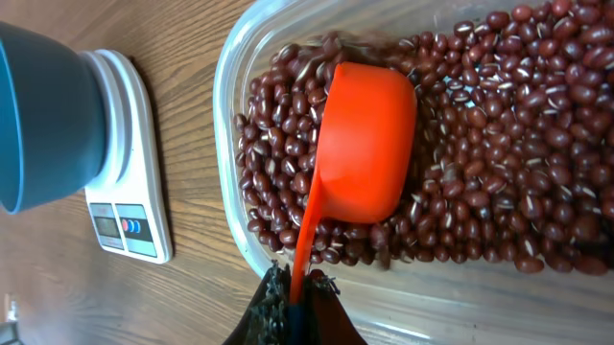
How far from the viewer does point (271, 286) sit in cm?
7.7

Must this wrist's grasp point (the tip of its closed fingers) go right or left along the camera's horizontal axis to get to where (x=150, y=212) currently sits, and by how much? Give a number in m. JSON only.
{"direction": "left", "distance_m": 0.144}

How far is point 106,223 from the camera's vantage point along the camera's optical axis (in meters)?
0.356

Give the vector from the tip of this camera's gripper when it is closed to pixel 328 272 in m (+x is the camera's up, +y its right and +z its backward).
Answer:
(-0.030, 0.016, -0.104)

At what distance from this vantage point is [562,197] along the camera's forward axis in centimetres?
9.9

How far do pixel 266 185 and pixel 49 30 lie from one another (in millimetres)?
545

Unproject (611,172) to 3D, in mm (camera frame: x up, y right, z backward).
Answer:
(-1, 91, -92)

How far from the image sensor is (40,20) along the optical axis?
480mm

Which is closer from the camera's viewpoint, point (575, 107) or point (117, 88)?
point (575, 107)

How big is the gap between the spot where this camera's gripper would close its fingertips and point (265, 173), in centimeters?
5.0

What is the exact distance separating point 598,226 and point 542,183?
18 mm

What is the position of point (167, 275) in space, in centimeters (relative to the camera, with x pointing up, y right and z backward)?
(-10.9, -14.3, -32.2)

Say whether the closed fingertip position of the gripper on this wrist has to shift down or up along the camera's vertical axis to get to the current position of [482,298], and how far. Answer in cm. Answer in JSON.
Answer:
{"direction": "down", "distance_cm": 2.6}

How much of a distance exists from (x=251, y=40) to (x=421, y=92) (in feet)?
0.231

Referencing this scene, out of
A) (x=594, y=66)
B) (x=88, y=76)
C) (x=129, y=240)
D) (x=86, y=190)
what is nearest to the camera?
(x=594, y=66)

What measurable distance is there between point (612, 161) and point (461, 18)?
83 millimetres

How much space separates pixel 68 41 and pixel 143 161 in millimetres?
279

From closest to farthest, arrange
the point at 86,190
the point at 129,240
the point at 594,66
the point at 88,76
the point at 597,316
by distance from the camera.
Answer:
the point at 594,66 → the point at 597,316 → the point at 88,76 → the point at 129,240 → the point at 86,190

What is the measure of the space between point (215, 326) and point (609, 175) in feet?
0.952

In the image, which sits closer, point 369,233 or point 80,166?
point 369,233

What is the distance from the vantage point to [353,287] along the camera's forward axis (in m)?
0.188

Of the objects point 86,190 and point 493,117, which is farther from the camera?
point 86,190

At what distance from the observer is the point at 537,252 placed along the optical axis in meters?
0.099

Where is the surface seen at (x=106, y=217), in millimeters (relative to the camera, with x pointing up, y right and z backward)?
(-53, -227, -353)

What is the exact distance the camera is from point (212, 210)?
0.867ft

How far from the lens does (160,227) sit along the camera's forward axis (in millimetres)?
295

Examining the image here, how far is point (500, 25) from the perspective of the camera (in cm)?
11.3
